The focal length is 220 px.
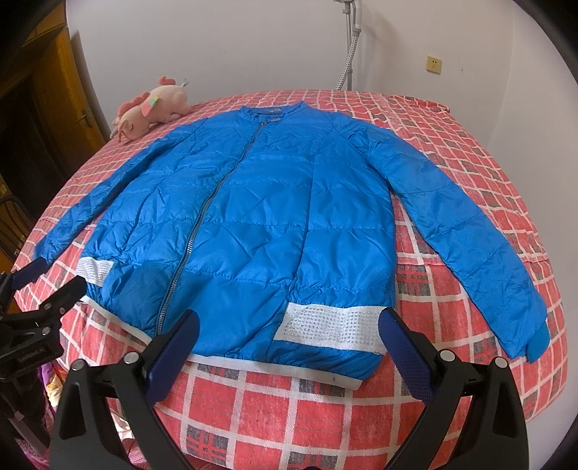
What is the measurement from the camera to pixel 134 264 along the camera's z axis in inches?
9.42

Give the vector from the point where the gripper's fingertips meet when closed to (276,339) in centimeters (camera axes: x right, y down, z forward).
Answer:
(-1.1, 4.1, 4.5)

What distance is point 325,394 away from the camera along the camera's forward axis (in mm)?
157

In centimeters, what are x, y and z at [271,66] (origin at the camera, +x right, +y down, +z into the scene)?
(-8.9, -95.3, 89.5)

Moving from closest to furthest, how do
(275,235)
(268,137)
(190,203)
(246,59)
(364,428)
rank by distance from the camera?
1. (364,428)
2. (275,235)
3. (190,203)
4. (268,137)
5. (246,59)

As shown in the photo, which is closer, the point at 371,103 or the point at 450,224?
the point at 450,224

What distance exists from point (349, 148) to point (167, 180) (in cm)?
31.6

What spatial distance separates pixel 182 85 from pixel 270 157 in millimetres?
666

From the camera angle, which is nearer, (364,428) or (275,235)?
(364,428)

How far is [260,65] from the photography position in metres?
0.896

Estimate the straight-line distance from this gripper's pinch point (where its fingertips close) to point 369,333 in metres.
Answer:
0.079

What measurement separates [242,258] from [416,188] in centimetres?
24.1

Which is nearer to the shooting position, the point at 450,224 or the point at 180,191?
the point at 450,224

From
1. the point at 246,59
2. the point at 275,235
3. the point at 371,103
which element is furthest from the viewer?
the point at 246,59

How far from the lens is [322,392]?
0.519ft

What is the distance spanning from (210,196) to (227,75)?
115.0cm

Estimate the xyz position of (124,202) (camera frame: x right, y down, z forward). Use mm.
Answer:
(-285, -76, 304)

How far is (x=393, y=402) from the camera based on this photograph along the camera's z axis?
14.2 cm

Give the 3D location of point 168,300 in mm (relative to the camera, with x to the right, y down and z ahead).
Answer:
(-121, 54, 195)

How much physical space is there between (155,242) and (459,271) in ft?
1.201

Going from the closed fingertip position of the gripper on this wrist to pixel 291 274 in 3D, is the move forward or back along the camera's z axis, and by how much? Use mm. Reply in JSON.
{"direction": "forward", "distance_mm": 80}

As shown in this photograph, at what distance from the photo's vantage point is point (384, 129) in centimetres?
37.5

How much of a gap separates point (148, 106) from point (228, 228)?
683 mm

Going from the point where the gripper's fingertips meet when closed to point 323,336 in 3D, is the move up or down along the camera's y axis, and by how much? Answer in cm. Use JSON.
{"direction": "down", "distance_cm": 3.7}

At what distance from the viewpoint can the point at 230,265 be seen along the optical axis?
0.217m

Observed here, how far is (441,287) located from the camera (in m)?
0.203

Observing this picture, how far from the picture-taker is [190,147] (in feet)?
1.345
